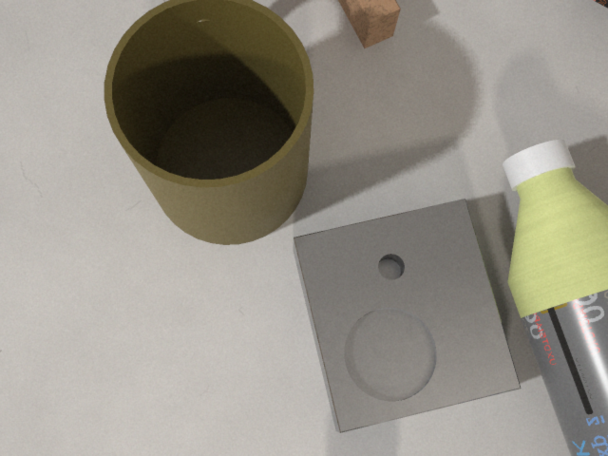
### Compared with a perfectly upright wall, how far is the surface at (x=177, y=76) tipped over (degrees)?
0 deg

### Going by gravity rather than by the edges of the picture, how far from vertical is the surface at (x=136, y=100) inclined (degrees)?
0 deg

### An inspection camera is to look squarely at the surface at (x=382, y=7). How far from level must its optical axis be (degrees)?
90 deg

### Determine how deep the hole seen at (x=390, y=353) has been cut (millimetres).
5 millimeters

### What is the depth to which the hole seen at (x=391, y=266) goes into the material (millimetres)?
13 millimeters

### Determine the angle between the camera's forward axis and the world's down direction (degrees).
13 deg

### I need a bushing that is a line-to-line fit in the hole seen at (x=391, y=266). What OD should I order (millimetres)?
12 millimeters

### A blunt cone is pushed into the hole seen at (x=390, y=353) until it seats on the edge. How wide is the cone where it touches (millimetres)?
41 millimeters

